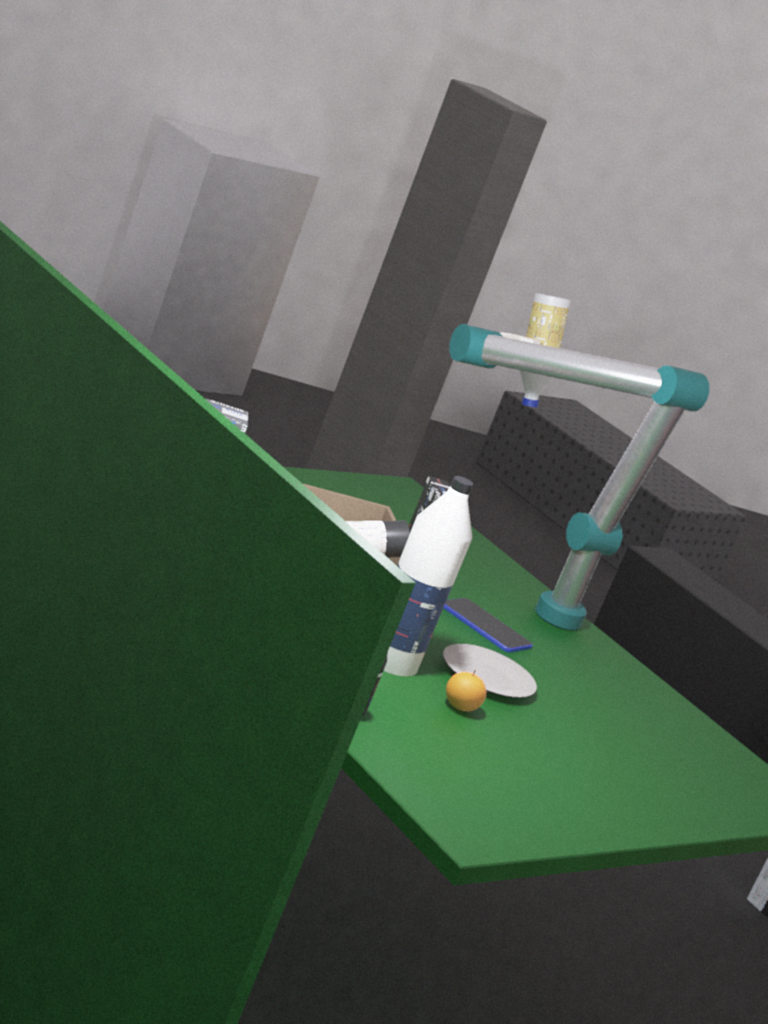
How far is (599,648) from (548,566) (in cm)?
233.1

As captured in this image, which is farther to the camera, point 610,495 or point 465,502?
point 610,495

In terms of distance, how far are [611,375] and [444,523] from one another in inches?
20.51

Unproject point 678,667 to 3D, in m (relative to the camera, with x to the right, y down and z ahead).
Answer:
(0.772, 0.408, 4.798)

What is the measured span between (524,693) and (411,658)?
0.201 meters

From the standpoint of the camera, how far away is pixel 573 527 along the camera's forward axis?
315.1 cm

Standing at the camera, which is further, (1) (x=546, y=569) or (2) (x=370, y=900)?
(1) (x=546, y=569)

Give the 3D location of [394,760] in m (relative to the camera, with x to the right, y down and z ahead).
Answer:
(0.014, 0.339, 2.498)

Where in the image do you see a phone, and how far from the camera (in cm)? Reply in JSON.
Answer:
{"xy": [487, 625], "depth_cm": 304.6}

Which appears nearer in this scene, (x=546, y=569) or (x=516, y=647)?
(x=516, y=647)

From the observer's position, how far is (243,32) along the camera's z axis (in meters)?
5.785

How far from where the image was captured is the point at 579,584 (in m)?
3.163

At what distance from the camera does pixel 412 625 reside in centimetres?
272.6

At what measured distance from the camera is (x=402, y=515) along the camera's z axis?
3.417 m

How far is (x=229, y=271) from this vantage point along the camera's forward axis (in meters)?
5.650

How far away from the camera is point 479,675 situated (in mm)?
2855

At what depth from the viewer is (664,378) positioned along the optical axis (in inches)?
118.05

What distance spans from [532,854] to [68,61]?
13.068ft
